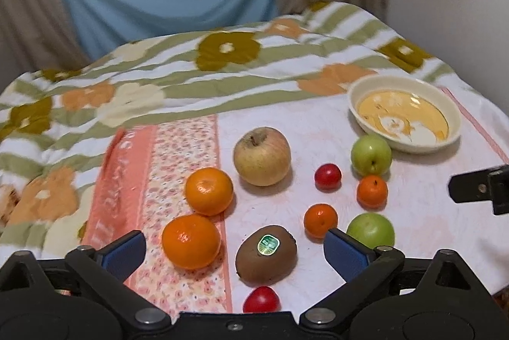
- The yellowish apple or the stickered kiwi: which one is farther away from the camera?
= yellowish apple
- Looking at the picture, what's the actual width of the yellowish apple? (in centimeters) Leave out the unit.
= 6.9
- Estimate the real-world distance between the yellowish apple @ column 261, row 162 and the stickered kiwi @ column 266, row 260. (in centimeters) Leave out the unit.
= 11.6
